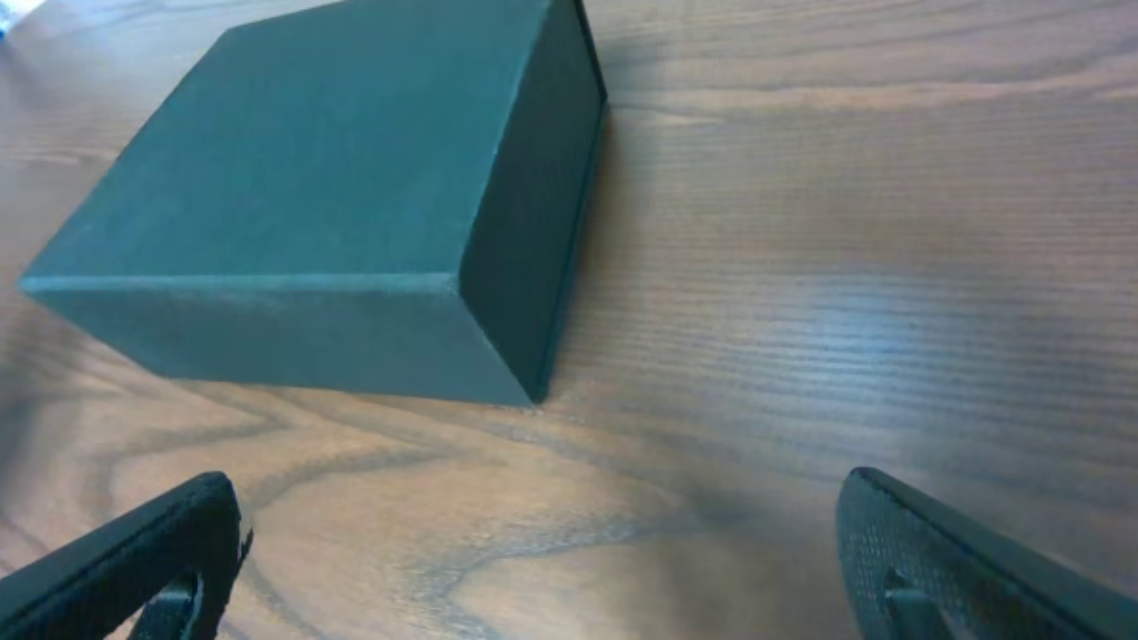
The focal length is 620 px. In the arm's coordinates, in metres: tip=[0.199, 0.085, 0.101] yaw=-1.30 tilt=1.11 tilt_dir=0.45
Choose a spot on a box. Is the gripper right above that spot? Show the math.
Box: at (316, 240)
Spot straight below the gripper: (657, 637)
Offset right in the image ≈ -0.084 m
Offset up in the image ≈ 0.105 m
Image right, in the arm's axes = (cos(yaw), sin(yaw)) = (cos(-1.30), sin(-1.30)) = (0.267, -0.964)
Image up, in the arm's axes = (-sin(yaw), cos(yaw)) = (0.964, 0.267)
Move = offset right × image right + offset up × image up = -0.084 × (0.267, -0.964) + 0.105 × (0.964, 0.267) = (0.079, 0.109) m
Target = tip + move = (0.199, 0.085) + (0.079, 0.109) = (0.278, 0.194) m
Length of the move = √(0.079² + 0.109²) = 0.135 m
Lined up (within 0.02 m)? 0.135 ≥ 0.02, so no
